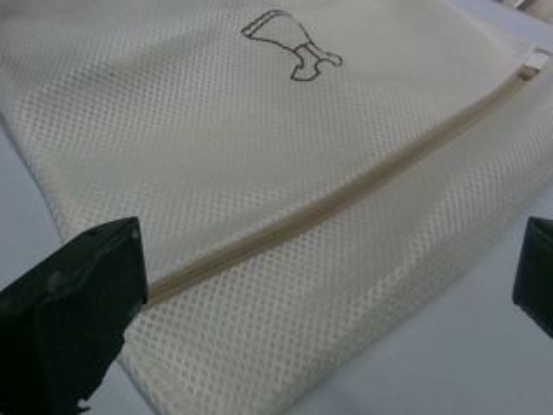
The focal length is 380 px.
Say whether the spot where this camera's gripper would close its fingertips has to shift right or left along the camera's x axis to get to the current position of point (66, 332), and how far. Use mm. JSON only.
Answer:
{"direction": "left", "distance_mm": 50}

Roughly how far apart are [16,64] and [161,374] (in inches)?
8.76

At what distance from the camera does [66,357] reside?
65mm

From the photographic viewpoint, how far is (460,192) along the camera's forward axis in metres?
0.20

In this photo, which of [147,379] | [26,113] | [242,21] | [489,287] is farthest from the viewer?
[242,21]

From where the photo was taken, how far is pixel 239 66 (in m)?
0.27

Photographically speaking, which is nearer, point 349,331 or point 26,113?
point 349,331

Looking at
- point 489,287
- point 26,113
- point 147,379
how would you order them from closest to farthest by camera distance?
1. point 147,379
2. point 489,287
3. point 26,113

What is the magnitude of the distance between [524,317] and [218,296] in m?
0.15

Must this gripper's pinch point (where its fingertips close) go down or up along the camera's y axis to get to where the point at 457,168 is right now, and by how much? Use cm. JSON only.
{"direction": "up", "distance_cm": 2.9}

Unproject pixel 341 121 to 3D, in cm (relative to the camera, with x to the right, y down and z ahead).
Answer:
(4.2, -5.5, 23.8)

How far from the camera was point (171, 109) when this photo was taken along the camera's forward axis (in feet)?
0.82

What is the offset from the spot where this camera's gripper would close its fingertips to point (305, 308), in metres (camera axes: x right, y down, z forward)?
(-0.002, 0.039, 0.058)

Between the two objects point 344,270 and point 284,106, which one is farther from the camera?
point 284,106

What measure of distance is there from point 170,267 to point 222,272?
25 millimetres

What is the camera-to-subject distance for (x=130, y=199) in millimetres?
207

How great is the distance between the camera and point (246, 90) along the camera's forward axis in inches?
10.27

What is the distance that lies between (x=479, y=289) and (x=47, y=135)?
256mm

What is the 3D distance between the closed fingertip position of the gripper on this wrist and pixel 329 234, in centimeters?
8.3

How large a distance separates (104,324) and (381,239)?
0.476 ft

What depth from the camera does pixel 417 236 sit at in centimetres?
19.0

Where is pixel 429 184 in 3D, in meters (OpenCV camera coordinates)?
(0.087, -0.013, 0.209)

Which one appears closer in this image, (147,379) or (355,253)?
(147,379)

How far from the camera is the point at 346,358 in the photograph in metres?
0.16

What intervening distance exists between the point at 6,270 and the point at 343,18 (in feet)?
1.00

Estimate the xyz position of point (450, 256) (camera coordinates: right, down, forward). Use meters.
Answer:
(0.089, 0.025, 0.187)

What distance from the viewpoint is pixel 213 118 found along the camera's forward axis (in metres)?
0.25
